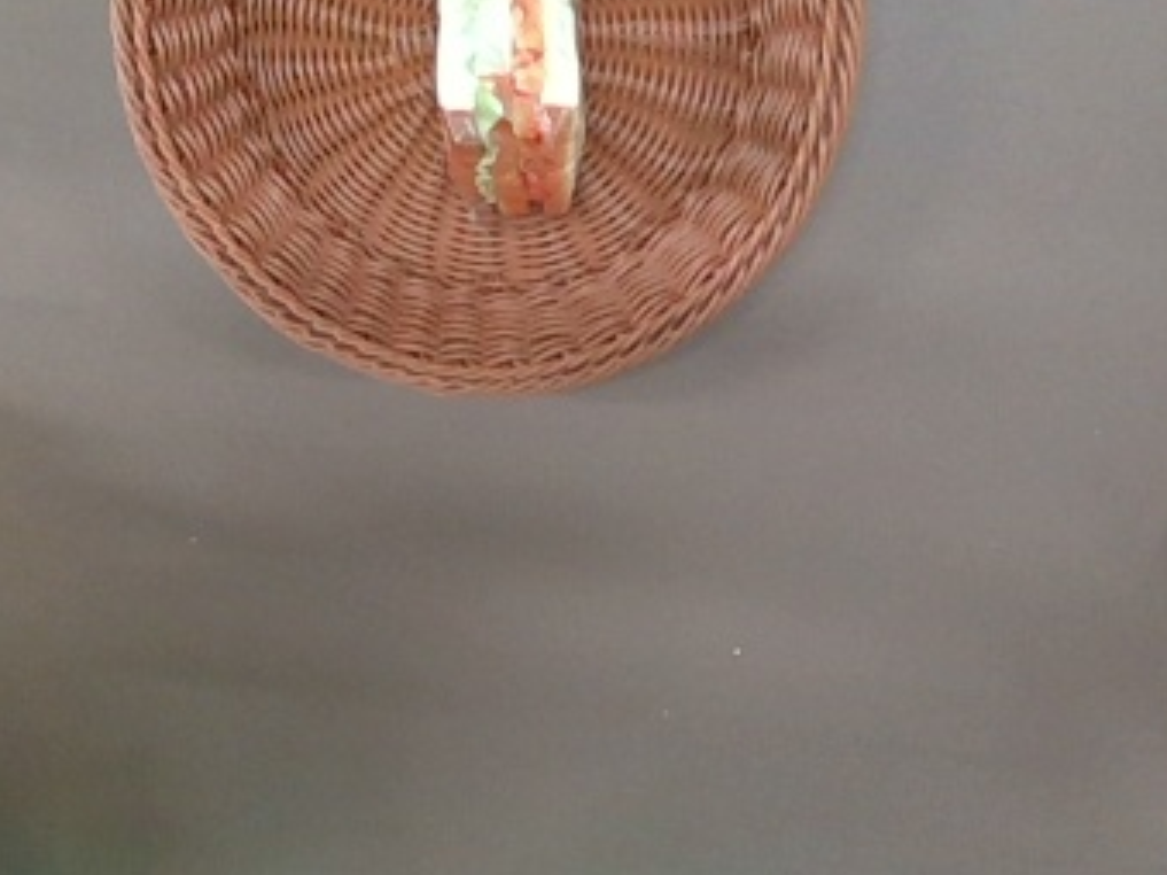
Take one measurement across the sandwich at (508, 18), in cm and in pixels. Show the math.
Physical size ≈ 4.8 cm
Opposite edges: (439, 21), (577, 16)
Apparent size = √((577 − 439)² + (21 − 16)²) = 138 px
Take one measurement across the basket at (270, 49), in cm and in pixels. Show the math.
Physical size ≈ 29.1 cm
Opposite edges: (111, 13), (862, 13)
Apparent size = 862 − 111 = 751 px
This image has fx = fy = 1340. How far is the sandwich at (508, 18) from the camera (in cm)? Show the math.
Depth = focal length × physical size / apparent size = 1340 × 4.8 / 138 = 46.6 cm
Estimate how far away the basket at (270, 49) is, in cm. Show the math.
Depth = focal length × physical size / apparent size = 1340 × 29.1 / 751 = 51.9 cm
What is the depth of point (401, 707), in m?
0.684
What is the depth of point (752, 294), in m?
0.599
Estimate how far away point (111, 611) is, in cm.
67.6
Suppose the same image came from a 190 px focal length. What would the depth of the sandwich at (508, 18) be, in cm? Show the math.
Depth = focal length × physical size / apparent size = 190 × 4.8 / 138 = 6.6 cm
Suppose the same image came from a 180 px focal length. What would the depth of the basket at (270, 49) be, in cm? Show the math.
Depth = focal length × physical size / apparent size = 180 × 29.1 / 751 = 7.0 cm
